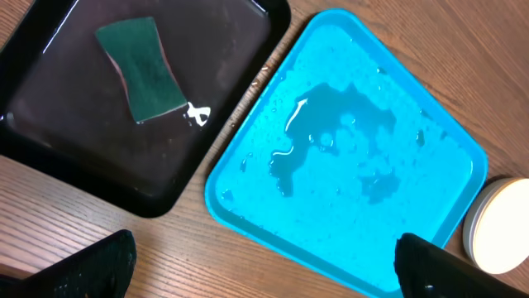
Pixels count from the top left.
Query: Would the gripper have to move left or right to meet the dark tray seen at x=72, y=135? Answer in JSON.
Result: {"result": "left"}
Query: Would moving the gripper 10 inches in its pointing direction leave it still before the dark tray seen at x=72, y=135? Answer in JSON.
Result: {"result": false}
